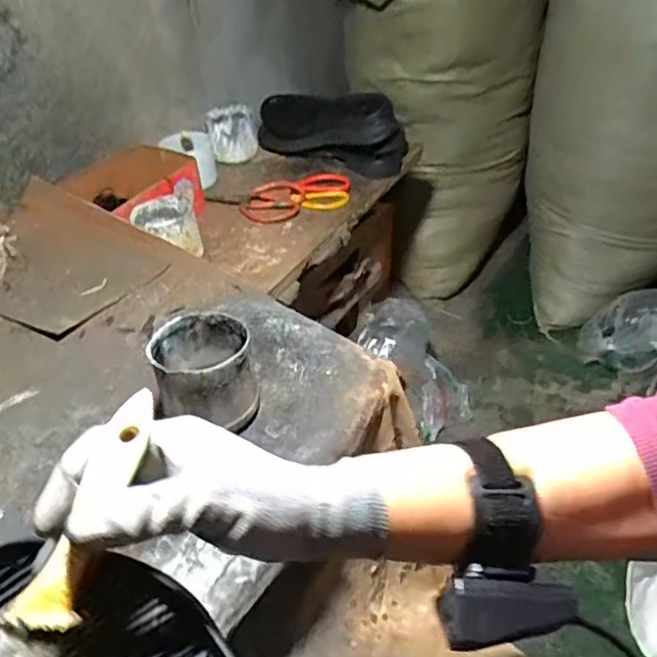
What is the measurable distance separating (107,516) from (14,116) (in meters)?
0.753

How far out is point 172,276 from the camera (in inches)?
30.86

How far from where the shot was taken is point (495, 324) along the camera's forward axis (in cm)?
156.6

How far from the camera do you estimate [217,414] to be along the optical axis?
0.526m

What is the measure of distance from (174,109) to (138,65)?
0.343 ft

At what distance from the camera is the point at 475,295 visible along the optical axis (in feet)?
5.445

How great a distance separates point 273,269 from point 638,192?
2.692 ft

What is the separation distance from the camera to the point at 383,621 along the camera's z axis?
1.968 feet

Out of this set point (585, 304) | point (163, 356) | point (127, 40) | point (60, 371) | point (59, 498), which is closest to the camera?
point (59, 498)

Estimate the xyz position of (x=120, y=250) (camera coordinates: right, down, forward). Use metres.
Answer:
(-0.278, -0.105, 0.786)

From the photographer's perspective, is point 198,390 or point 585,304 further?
point 585,304

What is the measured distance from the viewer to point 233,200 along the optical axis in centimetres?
103.1

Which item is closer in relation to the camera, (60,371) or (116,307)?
(60,371)

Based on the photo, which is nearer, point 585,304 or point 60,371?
point 60,371

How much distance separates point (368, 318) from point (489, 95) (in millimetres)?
626

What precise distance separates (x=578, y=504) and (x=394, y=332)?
2.956ft

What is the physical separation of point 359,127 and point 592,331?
0.703m

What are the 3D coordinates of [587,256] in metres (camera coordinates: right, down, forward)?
(0.642, -0.179, 1.455)

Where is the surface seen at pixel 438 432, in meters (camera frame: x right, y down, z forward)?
(0.232, 0.219, 1.238)

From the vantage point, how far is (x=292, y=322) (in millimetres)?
687

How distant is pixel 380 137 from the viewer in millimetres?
1037

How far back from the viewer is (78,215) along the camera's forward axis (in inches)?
30.58

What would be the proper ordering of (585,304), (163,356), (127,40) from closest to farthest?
(163,356)
(127,40)
(585,304)
